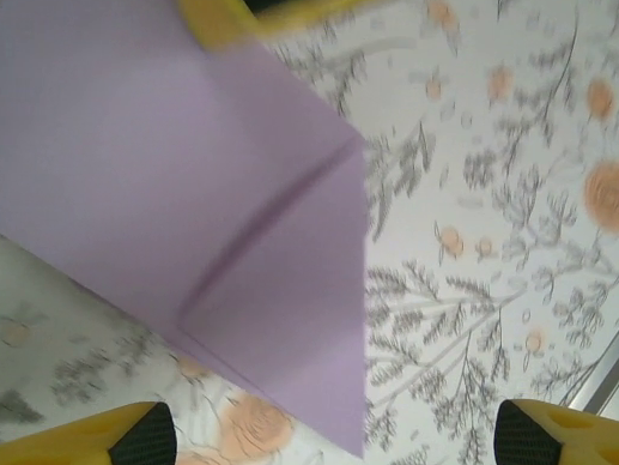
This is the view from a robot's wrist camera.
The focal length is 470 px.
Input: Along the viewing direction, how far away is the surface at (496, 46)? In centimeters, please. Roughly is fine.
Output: ~24 cm
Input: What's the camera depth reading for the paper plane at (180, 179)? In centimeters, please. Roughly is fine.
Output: ~19 cm
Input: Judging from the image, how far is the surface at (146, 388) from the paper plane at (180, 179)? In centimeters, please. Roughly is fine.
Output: ~8 cm
